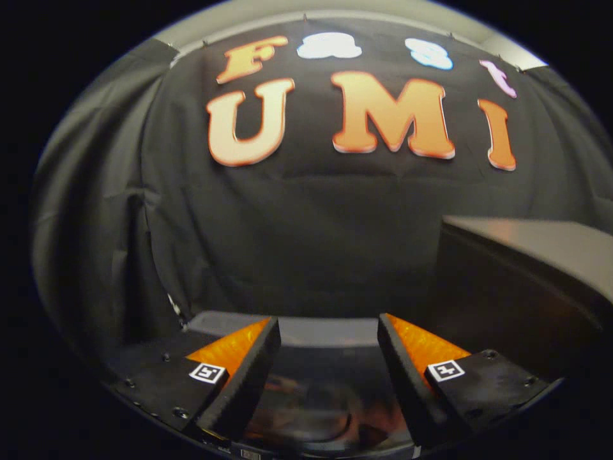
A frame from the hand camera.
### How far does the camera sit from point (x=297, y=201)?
About 57.4 cm.

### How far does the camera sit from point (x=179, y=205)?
About 65.7 cm.

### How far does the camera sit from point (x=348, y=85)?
About 47.0 cm.

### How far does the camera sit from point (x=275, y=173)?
About 57.1 cm.

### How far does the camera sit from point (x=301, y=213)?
About 57.7 cm.

